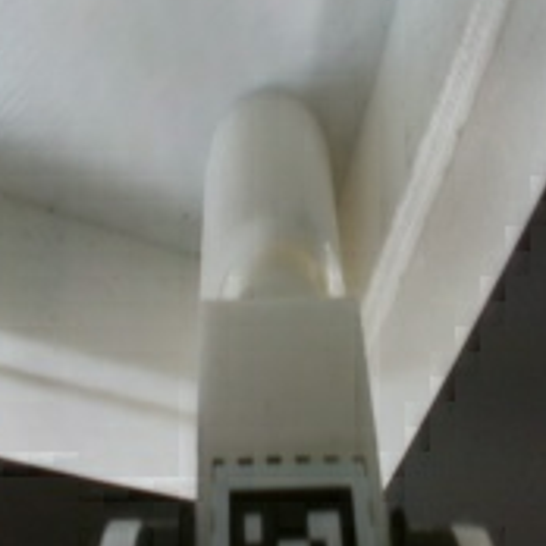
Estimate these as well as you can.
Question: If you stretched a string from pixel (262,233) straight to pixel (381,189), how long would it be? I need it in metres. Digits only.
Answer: 0.026

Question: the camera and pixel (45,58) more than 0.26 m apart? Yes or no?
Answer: no

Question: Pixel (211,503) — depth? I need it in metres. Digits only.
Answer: 0.068

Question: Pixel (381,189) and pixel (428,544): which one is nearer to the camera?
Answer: pixel (428,544)

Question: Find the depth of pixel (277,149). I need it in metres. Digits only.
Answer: 0.099

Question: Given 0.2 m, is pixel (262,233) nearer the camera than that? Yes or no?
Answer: yes

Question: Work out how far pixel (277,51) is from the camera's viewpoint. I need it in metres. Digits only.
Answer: 0.105

